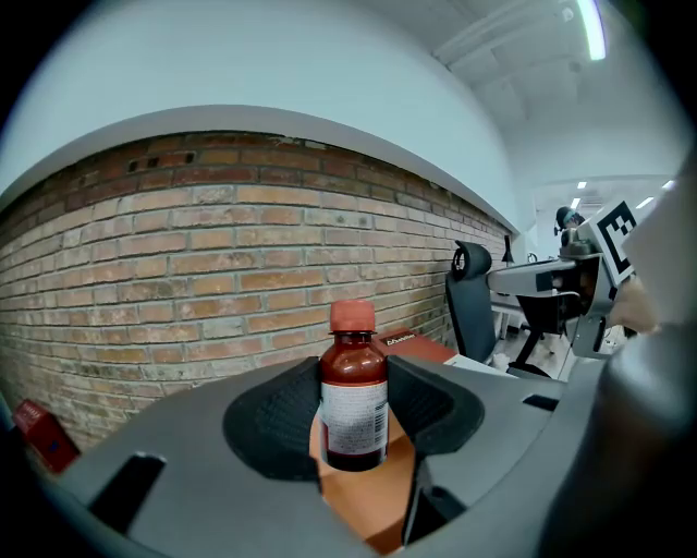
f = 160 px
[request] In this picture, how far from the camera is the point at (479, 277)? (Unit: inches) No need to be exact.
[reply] That's 28 inches.
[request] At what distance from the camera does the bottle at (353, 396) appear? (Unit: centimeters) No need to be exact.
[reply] Looks like 8 centimeters.
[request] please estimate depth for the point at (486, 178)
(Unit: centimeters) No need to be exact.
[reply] It's about 78 centimeters away.
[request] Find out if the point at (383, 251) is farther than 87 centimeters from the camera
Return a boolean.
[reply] false
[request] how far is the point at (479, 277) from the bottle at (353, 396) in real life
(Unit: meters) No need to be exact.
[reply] 0.91 meters or so.
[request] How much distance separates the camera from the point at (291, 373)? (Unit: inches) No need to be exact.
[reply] Estimated at 3 inches.
